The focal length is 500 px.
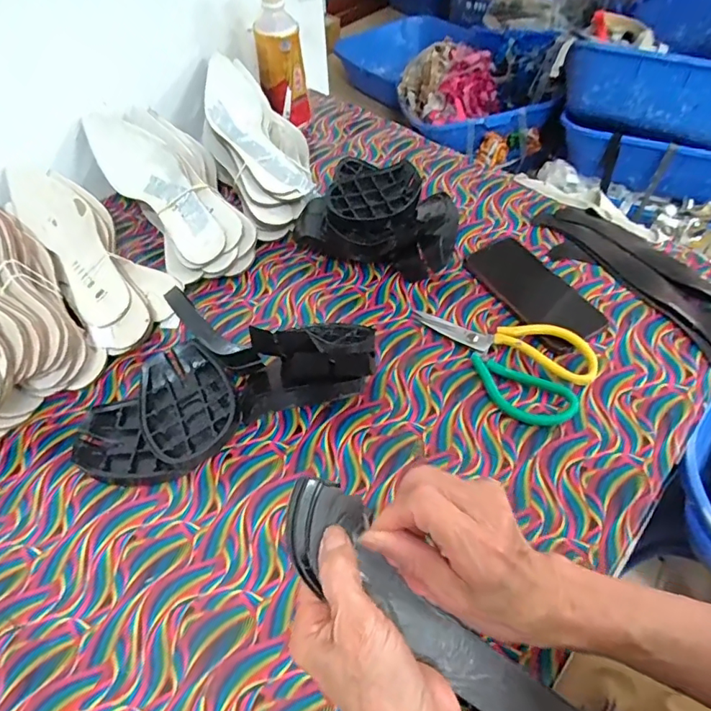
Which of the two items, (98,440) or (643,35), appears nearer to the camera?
(98,440)

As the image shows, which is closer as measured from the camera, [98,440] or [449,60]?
[98,440]

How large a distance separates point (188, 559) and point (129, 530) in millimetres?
62

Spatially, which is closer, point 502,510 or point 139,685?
point 502,510

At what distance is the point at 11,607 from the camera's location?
38.6 cm

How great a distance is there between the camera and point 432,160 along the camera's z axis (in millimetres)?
757

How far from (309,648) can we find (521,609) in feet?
0.387

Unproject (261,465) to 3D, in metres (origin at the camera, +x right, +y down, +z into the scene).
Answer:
(-0.085, 0.099, 0.448)

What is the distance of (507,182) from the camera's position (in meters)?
0.708

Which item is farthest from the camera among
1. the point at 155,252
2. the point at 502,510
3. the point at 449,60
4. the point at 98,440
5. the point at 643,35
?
the point at 449,60

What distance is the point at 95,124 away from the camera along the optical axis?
0.648 m

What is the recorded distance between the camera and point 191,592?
0.384 meters

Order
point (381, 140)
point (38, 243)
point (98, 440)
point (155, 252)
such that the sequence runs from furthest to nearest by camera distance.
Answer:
1. point (381, 140)
2. point (155, 252)
3. point (38, 243)
4. point (98, 440)

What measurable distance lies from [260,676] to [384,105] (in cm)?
254.7

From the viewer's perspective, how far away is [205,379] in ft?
1.577

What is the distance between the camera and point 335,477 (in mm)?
440

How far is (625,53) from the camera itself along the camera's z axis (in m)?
1.527

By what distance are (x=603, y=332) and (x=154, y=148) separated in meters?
0.589

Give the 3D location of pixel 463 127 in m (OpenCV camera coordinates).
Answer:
(0.375, -0.794, 1.733)

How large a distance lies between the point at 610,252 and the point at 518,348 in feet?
0.704

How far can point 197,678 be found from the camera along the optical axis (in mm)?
351

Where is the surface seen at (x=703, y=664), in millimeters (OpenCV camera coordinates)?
(205, 182, 293)

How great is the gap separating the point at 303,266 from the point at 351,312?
0.107 m
